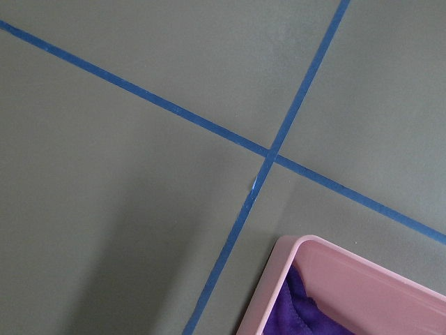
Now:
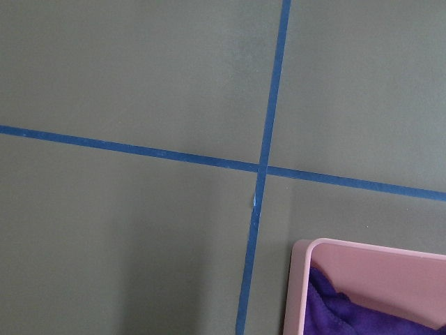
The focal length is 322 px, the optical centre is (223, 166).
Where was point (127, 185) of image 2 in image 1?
[134, 130]
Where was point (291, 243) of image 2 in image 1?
[277, 235]
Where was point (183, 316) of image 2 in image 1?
[151, 274]
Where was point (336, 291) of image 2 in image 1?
[307, 295]
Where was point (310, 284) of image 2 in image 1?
[285, 279]
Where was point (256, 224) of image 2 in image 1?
[248, 207]
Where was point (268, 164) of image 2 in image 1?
[278, 152]
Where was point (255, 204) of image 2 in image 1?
[253, 188]
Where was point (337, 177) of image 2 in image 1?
[342, 186]
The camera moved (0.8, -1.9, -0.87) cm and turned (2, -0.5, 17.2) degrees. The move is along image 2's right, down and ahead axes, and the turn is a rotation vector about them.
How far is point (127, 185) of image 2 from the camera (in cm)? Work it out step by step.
Same point in image 1: (134, 130)
Lens distortion: small
Corrected for the turn = (134, 130) rotated by (-2, 0.5, -17.2) degrees = (132, 169)
Parallax in y = 169 − 185 = -16 px
Pixels from centre = 169 − 166 = 3 px
Depth = (focal length × move down − pixels from centre × move ahead) ÷ parallax = (322 × (-1.9) − 3 × (-0.87)) ÷ (-16) = (-611.8 − (-2.61)) ÷ (-16) = -609.19 ÷ (-16) = 38.1 cm
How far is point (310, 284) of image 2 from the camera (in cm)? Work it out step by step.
Same point in image 1: (285, 279)
Lens distortion: small
Corrected for the turn = (285, 279) rotated by (-2, 0.5, -17.2) degrees = (321, 268)
Parallax in y = 268 − 284 = -16 px
Pixels from centre = 268 − 166 = 102 px
Depth = (focal length × move down − pixels from centre × move ahead) ÷ parallax = (322 × (-1.9) − 102 × (-0.87)) ÷ (-16) = (-611.8 − (-88.74)) ÷ (-16) = -523.06 ÷ (-16) = 32.7 cm
